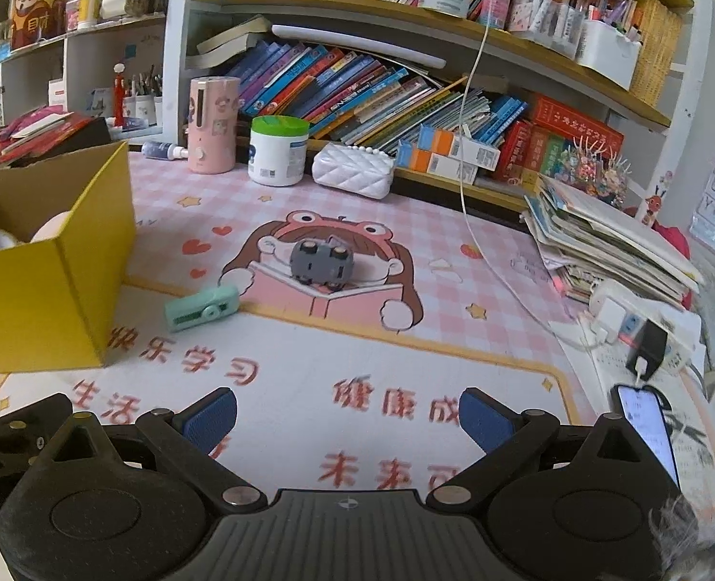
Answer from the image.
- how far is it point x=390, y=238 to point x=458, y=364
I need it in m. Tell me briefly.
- The estimated distance from point x=458, y=364 to point x=390, y=238 is 0.21 m.
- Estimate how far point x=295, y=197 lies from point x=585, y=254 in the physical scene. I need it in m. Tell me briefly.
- The 3D distance between point x=585, y=254 and point x=295, y=197 comes to 0.43 m.
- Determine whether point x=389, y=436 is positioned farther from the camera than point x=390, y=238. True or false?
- False
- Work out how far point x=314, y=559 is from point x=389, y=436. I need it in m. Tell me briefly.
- The Euclidean distance from point x=314, y=559 to point x=389, y=436 measures 0.21 m.
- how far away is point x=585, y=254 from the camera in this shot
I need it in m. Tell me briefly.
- The z-distance from the camera to point x=585, y=254 is 0.42 m.
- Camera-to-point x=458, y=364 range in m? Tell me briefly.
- Point x=458, y=364 has a depth from the camera of 0.31 m.
